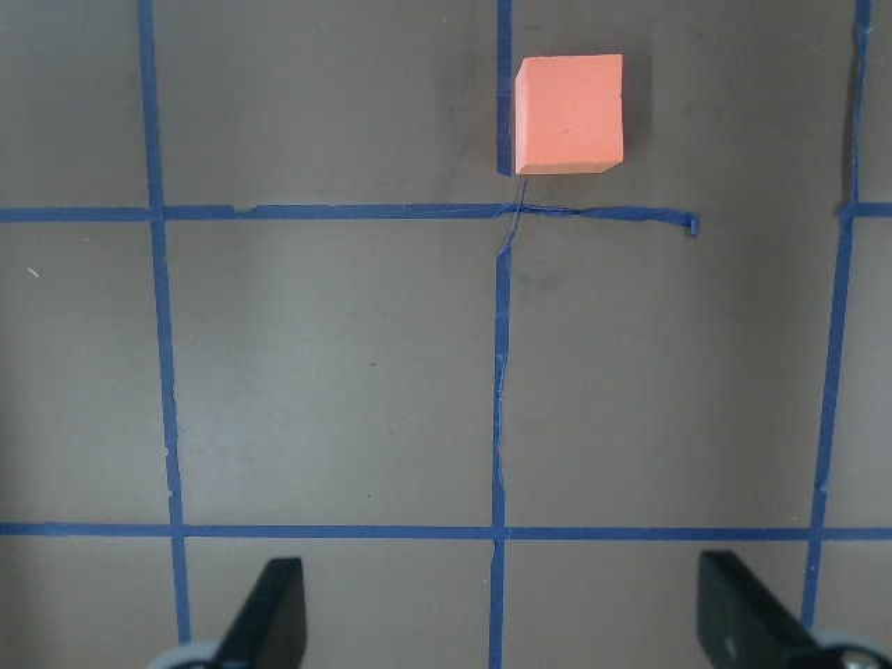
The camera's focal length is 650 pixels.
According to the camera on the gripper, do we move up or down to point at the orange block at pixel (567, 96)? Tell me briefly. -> Up, in its own frame.
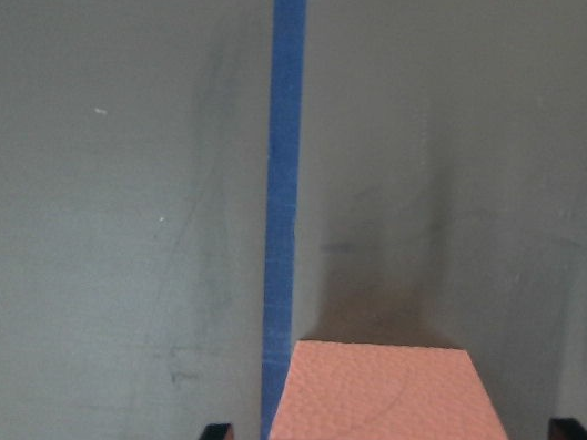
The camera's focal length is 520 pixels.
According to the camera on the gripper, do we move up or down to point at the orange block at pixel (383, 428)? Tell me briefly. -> Up, in its own frame.
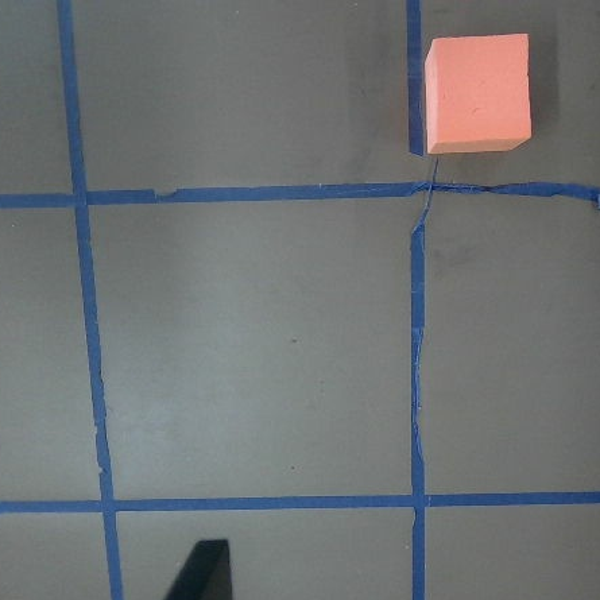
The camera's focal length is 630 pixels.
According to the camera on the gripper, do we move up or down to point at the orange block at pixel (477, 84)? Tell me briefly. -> Up, in its own frame.
